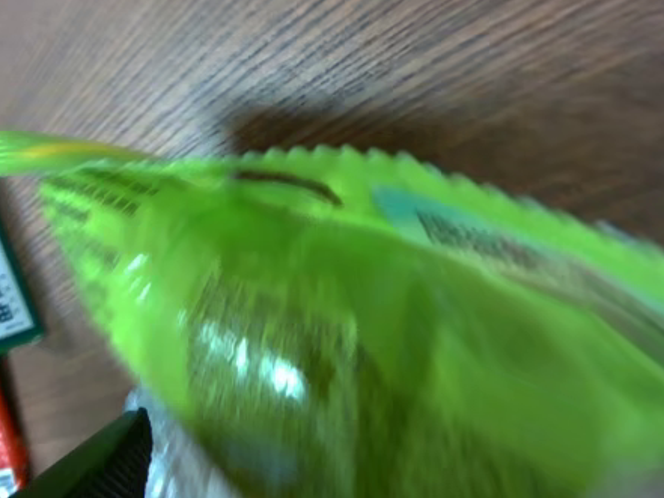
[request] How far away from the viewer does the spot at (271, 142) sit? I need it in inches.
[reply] Around 4.8 inches.
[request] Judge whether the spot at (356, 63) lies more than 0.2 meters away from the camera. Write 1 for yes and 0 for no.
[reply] 0
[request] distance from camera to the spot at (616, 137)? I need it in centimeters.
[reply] 8.4 centimeters.
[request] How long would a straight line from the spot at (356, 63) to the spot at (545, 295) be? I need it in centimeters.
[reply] My estimate is 6.0 centimeters.
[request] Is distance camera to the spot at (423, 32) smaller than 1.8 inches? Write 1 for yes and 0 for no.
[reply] 0
